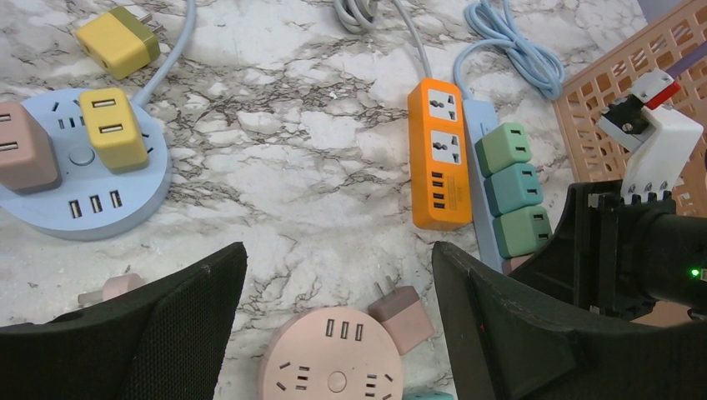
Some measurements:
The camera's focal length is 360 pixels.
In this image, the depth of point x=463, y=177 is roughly 361 mm.
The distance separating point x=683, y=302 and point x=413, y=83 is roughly 311 mm.
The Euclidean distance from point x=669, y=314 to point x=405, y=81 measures 366 mm.
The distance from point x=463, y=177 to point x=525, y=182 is 57 mm.
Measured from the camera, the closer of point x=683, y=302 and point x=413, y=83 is point x=683, y=302.
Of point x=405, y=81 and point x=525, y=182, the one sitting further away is point x=405, y=81.
